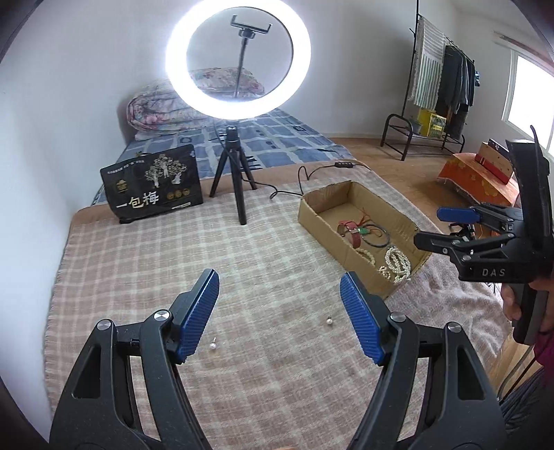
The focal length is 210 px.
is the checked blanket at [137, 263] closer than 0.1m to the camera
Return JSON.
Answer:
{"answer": false}
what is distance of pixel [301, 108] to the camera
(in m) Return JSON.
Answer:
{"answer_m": 1.626}
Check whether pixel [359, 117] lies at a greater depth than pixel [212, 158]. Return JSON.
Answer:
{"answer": true}
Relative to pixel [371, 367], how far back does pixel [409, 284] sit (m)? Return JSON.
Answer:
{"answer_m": 0.109}
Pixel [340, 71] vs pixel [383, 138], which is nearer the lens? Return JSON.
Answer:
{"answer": "pixel [340, 71]"}
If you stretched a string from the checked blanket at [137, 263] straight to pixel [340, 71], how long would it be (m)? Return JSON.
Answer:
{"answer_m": 1.945}
